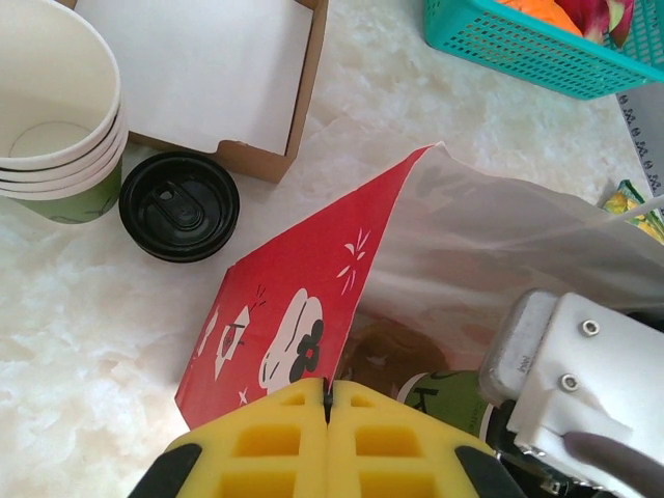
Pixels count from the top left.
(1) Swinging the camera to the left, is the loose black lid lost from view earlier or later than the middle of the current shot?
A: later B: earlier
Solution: A
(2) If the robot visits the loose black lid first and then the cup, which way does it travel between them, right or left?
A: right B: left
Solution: A
